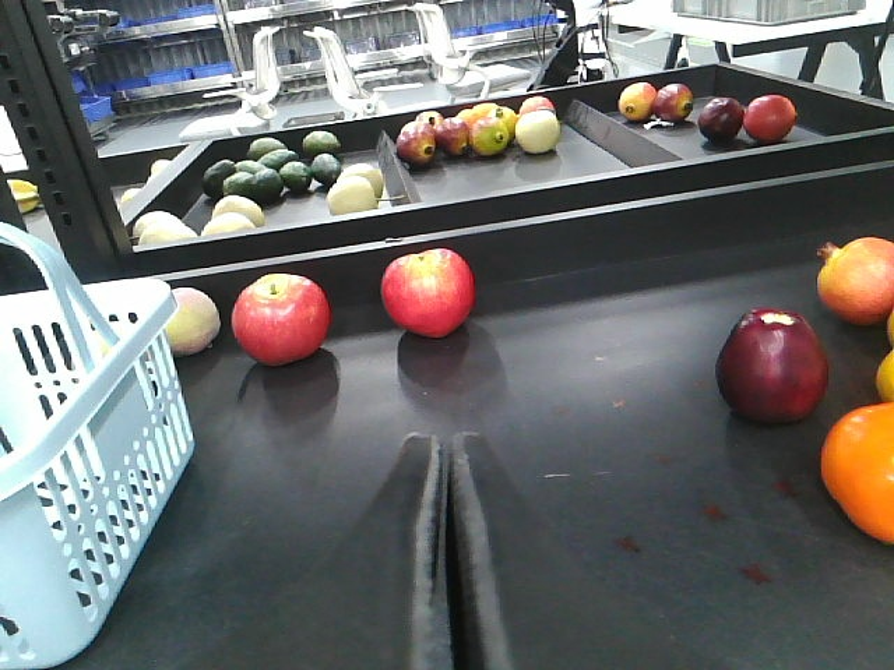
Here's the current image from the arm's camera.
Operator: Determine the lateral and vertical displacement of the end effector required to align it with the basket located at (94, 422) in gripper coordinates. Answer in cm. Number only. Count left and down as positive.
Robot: (21, 15)
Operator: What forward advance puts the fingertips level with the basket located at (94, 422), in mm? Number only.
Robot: 284
